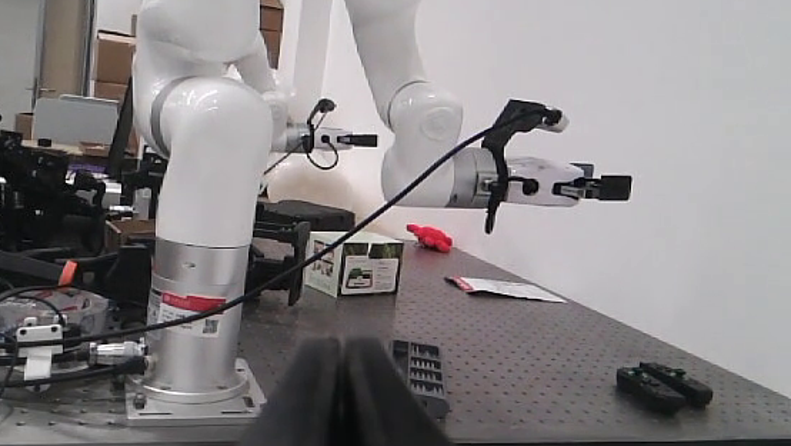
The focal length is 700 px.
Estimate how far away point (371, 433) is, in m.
0.09
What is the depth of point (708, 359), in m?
1.11
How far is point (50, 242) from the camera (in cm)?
115.9
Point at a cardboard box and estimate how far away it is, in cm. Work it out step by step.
Position in the image: (113, 47)
Opposite edges: (109, 81), (117, 33)
Apparent span = sqrt((117 - 109)^2 + (81 - 33)^2) = 49 px
Actual span ≈ 29.6 cm
Depth = focal length * actual span / apparent span = 700 * 29.6 / 49 = 422.9 cm
